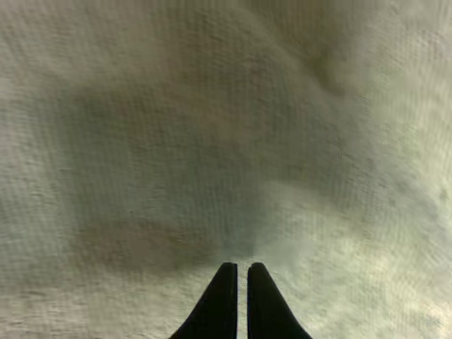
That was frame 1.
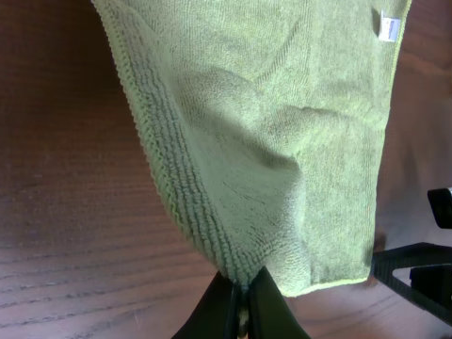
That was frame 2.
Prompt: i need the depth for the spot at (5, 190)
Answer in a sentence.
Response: Its depth is about 150 millimeters.

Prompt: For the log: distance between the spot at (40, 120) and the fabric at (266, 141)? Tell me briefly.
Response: roughly 149 millimeters

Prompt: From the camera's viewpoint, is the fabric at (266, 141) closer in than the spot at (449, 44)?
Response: yes

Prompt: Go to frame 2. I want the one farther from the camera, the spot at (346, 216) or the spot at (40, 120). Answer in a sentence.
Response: The spot at (346, 216) lies farther out.

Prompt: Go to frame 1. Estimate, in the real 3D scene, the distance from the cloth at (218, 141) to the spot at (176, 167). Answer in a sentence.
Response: The distance is about 16 millimeters.

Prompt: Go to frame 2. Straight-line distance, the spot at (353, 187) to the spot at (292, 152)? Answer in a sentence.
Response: I get 84 millimeters.

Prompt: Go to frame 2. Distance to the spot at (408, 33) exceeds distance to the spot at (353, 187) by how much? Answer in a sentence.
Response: The gap is 58 millimeters.

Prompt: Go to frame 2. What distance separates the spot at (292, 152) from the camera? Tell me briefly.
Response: Roughly 256 millimeters from the viewpoint.

